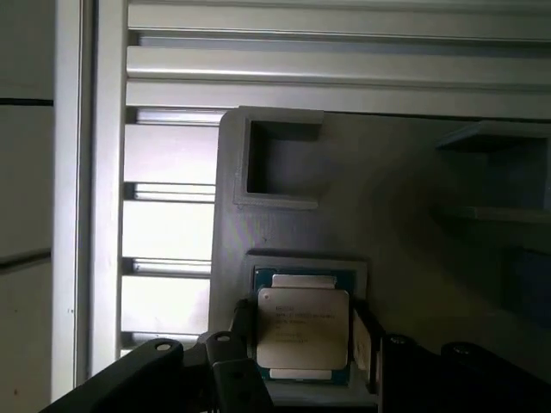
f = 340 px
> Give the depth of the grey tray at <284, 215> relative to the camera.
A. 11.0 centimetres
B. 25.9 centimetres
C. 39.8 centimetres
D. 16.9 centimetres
D
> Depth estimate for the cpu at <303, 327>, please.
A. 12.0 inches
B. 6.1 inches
B
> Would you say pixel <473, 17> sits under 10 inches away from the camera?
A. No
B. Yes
B
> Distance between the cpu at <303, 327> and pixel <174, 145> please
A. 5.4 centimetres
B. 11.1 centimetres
B
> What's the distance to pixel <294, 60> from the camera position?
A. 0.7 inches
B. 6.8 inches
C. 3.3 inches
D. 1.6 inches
B
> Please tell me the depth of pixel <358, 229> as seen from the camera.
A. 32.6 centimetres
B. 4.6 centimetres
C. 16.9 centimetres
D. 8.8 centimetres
C
